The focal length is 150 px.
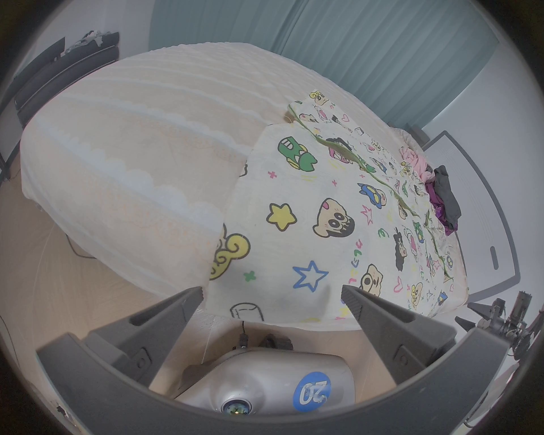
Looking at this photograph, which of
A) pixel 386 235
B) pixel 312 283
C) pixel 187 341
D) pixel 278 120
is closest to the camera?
pixel 312 283

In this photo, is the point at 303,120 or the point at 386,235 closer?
the point at 386,235

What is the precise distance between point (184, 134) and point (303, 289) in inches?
6.50

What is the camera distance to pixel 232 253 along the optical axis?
0.091m

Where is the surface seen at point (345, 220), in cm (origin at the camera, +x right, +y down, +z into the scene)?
(7.1, 0.3, 13.1)

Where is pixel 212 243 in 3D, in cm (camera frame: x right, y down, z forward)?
(-3.8, 1.7, 9.0)

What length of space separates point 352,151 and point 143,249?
31.7 centimetres

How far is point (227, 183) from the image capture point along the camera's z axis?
0.355ft

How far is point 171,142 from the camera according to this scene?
104 mm

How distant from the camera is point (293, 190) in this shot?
12.4cm

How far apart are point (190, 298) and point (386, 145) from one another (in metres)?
0.708

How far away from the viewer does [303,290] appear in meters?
0.099

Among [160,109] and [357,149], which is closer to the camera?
[160,109]

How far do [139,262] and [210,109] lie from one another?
17.4cm

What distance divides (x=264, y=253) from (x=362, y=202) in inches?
5.30

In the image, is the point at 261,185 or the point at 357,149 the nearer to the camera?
the point at 261,185

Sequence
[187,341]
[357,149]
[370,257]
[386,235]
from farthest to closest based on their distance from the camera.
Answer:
[187,341]
[357,149]
[386,235]
[370,257]

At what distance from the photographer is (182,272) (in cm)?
8.7

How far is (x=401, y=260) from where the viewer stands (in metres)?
0.153

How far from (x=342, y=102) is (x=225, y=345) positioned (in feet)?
3.303

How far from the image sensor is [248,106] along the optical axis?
0.177 meters

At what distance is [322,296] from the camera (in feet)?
0.338

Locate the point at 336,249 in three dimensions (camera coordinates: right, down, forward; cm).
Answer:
(5.4, 2.6, 11.5)
